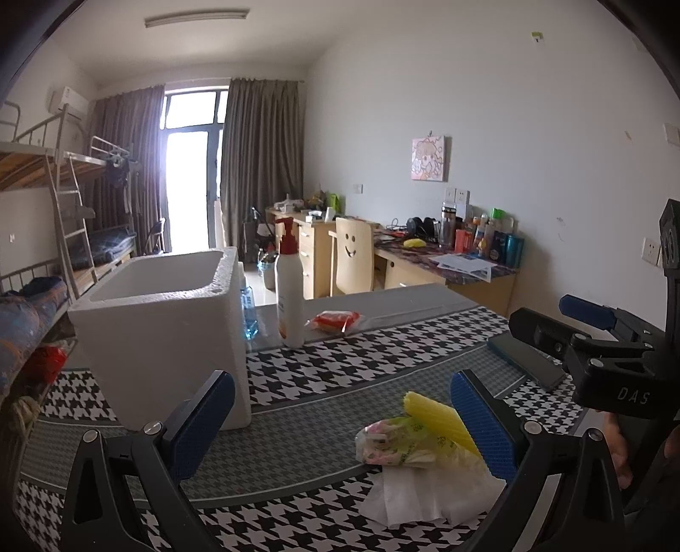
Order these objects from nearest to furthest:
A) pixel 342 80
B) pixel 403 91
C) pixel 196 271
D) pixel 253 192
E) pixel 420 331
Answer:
pixel 196 271
pixel 420 331
pixel 403 91
pixel 342 80
pixel 253 192

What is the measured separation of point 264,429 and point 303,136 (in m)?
3.955

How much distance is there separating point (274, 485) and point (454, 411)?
18.6cm

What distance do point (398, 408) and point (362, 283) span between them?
3.259 ft

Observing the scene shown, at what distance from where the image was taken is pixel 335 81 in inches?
88.48

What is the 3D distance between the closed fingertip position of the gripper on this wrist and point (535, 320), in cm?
10.8

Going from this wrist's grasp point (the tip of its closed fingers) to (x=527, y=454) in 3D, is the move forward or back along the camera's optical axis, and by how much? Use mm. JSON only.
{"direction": "back", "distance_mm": 81}

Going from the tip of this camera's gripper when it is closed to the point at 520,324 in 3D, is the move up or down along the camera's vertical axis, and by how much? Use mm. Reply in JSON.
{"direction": "up", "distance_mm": 19}

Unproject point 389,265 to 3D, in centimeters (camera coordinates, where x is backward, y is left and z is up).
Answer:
(-109.7, -20.3, 12.9)

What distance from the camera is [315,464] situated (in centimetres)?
21.4

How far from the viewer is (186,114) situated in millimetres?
2556

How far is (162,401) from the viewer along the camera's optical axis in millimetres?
198

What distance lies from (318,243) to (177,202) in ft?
8.548

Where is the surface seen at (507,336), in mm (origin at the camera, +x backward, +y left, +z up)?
(-424, -315, -78)

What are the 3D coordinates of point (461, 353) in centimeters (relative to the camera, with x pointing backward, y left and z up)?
(-40.0, -20.0, -9.8)

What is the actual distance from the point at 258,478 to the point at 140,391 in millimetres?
142

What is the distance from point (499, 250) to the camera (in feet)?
3.501

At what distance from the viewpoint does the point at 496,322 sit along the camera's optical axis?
511mm

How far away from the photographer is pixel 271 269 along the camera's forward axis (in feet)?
8.290

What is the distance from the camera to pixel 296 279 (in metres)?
0.367

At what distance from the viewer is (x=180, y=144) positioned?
8.854 ft

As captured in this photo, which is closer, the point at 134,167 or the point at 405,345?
the point at 405,345

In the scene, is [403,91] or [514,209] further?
[403,91]

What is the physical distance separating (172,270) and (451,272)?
0.823m

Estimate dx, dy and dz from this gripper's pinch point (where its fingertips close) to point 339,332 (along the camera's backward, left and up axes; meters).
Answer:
(-0.311, 0.004, -0.027)

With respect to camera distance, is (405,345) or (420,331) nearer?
(405,345)

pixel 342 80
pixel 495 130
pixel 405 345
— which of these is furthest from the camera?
pixel 342 80
